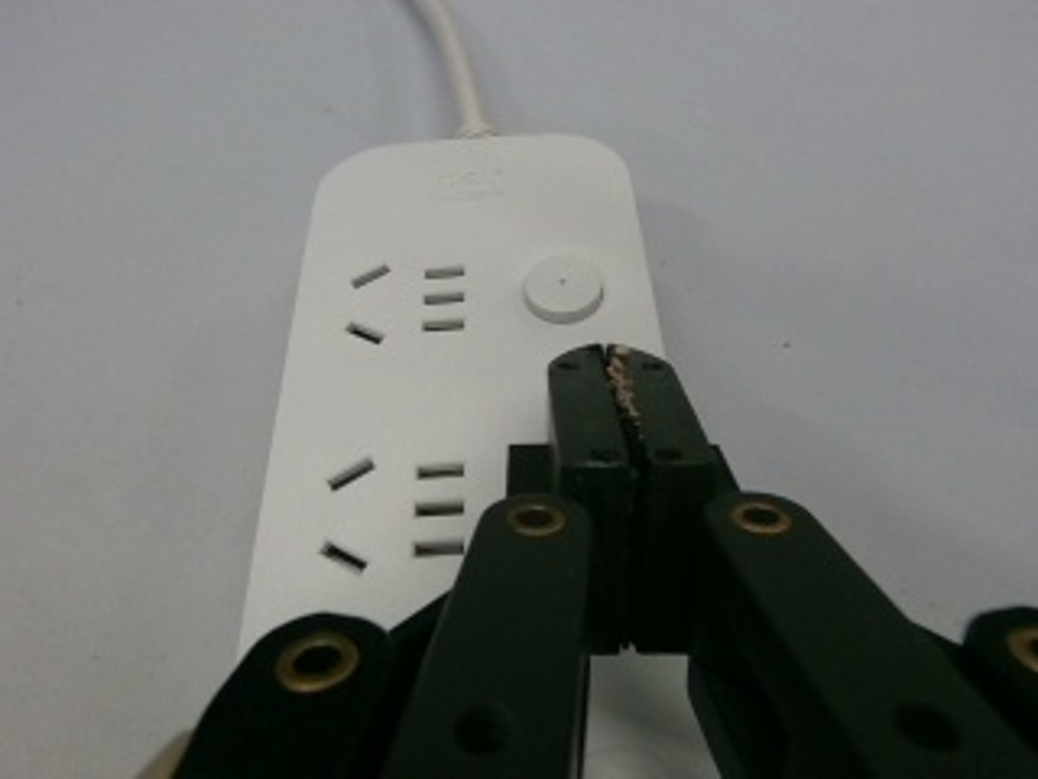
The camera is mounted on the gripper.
how wide would u say the round button at x=562, y=293 is
(Unit: inches)
=> 0.6 inches
Estimate the distance from the camera to the strip at x=410, y=391.
[A] 4.7 inches
[B] 7.7 inches
=> [A] 4.7 inches
Give me the depth of the round button at x=562, y=293.
[A] 9.9 inches
[B] 5.0 inches
=> [B] 5.0 inches
